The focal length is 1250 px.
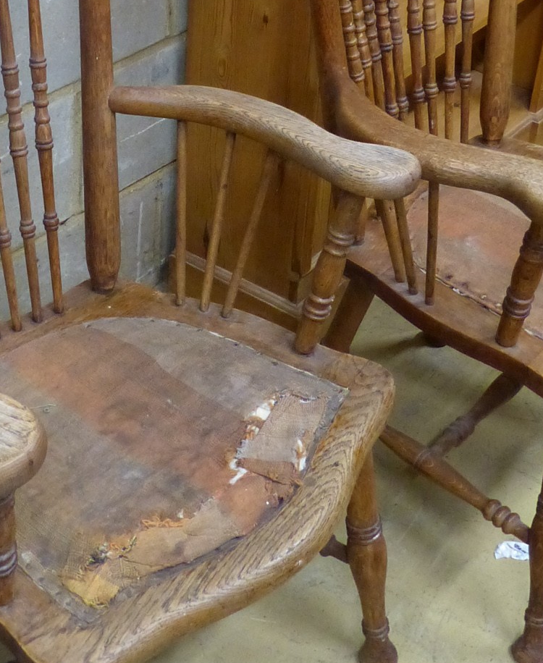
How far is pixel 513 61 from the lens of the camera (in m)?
2.45

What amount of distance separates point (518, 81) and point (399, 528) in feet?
3.56

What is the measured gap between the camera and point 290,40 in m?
1.80

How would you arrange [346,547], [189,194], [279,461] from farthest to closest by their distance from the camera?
1. [189,194]
2. [346,547]
3. [279,461]

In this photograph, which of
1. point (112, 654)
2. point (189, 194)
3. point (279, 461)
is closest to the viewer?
point (112, 654)

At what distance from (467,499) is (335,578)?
22 cm

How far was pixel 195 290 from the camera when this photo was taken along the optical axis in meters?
2.07

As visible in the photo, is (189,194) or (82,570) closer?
(82,570)

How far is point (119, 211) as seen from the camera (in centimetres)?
170

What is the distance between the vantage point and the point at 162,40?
193 centimetres

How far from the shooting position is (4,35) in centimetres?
129

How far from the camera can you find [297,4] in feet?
5.81

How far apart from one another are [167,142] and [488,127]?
53cm

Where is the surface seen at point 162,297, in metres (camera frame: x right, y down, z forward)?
(-0.13, -0.04, 1.51)

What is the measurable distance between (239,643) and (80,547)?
0.58m

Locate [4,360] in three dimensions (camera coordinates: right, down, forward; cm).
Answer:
(-30, 3, 138)

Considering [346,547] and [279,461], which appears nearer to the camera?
[279,461]

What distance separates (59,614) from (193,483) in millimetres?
203

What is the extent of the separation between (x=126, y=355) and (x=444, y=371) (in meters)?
0.91

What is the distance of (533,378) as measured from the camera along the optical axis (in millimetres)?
1481

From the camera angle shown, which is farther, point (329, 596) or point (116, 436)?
point (329, 596)

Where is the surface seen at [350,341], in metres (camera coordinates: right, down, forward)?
(0.11, 0.01, 1.70)

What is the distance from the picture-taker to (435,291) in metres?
1.57
